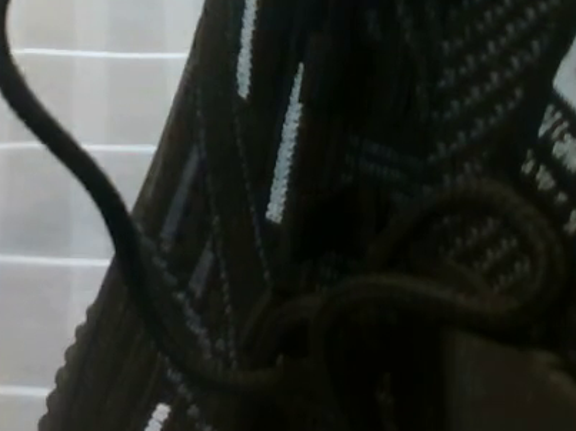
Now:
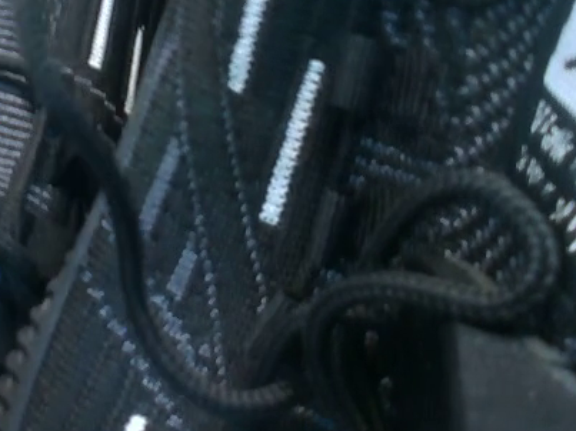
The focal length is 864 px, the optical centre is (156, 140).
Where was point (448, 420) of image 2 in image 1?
on the gripper
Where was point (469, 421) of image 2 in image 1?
on the gripper
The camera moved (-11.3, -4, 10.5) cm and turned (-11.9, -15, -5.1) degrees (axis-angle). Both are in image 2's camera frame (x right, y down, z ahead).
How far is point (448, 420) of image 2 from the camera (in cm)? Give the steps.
Match in image 1: it moves with the camera, so can't triangulate
Depth ≈ 7.3 cm
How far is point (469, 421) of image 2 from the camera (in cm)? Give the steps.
Match in image 1: it moves with the camera, so can't triangulate
Depth ≈ 7.2 cm
